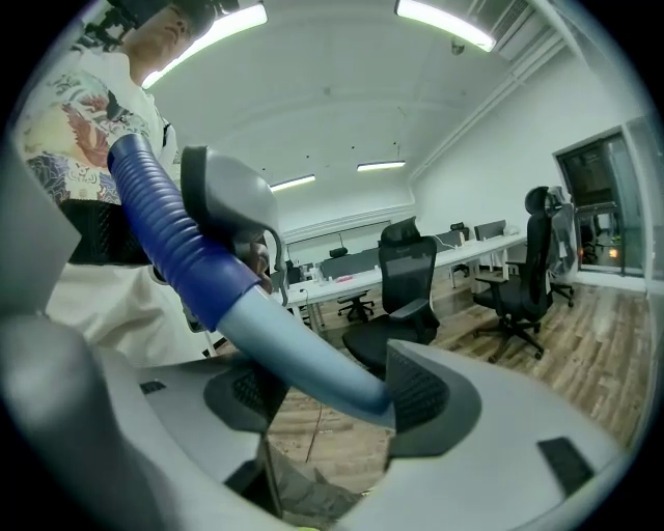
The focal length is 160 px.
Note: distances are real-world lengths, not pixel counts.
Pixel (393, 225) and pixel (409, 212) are 15.5 feet apart.
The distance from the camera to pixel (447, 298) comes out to 8.3 feet.
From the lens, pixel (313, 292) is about 5.3 feet away.
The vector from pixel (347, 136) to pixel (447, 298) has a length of 13.9 feet.
